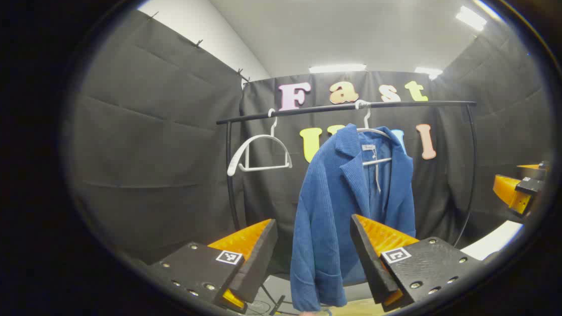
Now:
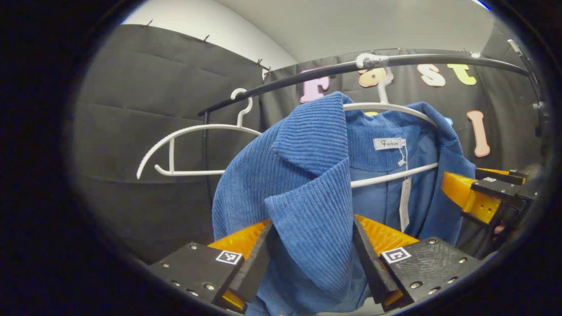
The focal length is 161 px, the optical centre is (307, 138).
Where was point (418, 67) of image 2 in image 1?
[380, 88]
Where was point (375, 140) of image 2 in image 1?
[362, 145]
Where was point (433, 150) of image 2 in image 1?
[388, 151]
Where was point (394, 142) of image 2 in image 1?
[370, 146]
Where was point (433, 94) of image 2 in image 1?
[389, 110]
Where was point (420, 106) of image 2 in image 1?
[382, 129]
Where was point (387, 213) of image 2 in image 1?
[369, 181]
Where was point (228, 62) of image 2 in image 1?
[215, 70]
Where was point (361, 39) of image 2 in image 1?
[329, 55]
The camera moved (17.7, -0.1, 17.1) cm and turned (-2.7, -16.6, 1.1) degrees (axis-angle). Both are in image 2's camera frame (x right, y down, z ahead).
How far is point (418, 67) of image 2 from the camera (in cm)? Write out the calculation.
Match in image 1: (380, 88)
Lens distortion: too large to triangulate
Depth by eye: about 79.0 cm
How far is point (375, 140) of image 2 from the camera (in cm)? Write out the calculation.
Match in image 1: (362, 145)
Lens distortion: small
Corrected for the turn = (362, 145) rotated by (2.7, 16.6, -1.1) degrees = (422, 136)
Parallax in x = 422 - 375 = 47 px
Pixels from centre = 422 - 307 = 115 px
Depth = (focal length * move right - pixels from centre * move ahead) / parallax = (161 * 17.7 - 115 * 17.1) / 47 = (2849.7 - 1966.5) / 47 = 883.2 / 47 = 18.8 cm
